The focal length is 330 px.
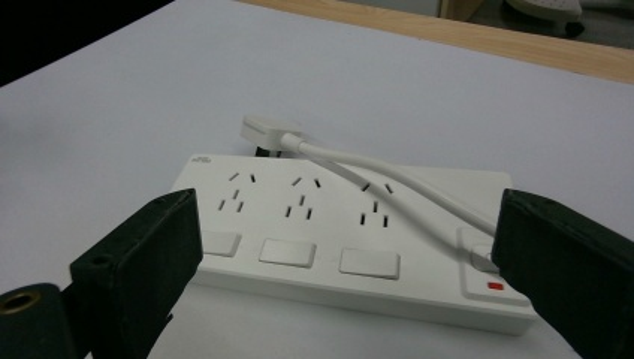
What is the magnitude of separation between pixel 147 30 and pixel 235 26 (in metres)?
0.135

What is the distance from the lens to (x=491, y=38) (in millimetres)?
371

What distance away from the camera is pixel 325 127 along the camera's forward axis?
0.274 meters

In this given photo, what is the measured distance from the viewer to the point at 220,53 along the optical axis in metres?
0.386

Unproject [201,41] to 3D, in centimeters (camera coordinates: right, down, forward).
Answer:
(-14.7, -17.6, 41.2)

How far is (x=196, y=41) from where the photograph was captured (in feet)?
1.357

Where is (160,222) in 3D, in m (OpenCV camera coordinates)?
(-0.036, 0.010, 0.074)

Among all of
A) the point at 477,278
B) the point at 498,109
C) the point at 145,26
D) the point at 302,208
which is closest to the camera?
the point at 477,278

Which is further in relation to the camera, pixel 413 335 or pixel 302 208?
pixel 302 208

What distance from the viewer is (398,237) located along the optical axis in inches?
6.83

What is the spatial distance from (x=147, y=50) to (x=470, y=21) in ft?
5.264

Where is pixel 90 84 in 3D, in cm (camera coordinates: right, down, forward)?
(-26.3, -11.0, 37.6)

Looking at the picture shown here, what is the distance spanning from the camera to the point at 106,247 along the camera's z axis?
6.5 centimetres

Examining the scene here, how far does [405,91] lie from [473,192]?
138 millimetres

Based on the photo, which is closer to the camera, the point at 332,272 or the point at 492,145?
the point at 332,272

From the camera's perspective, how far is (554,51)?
0.340m

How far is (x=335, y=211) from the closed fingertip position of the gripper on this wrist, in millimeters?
77

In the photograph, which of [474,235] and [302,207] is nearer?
[474,235]

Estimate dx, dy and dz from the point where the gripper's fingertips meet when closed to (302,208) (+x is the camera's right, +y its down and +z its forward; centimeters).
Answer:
(-1.7, 1.1, 8.1)

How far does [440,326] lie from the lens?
0.541 feet

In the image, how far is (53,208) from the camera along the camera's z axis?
0.252 metres

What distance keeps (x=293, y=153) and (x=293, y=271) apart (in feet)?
0.325

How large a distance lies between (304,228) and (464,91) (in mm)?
197

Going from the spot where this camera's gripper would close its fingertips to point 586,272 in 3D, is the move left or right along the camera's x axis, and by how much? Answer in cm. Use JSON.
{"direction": "right", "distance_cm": 4.6}

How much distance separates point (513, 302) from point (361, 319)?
73mm

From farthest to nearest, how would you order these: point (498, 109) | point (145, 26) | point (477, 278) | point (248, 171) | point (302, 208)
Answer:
point (145, 26)
point (498, 109)
point (248, 171)
point (302, 208)
point (477, 278)

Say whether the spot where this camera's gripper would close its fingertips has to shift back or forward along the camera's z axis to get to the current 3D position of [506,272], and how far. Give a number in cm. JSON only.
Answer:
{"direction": "back", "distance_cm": 2.5}
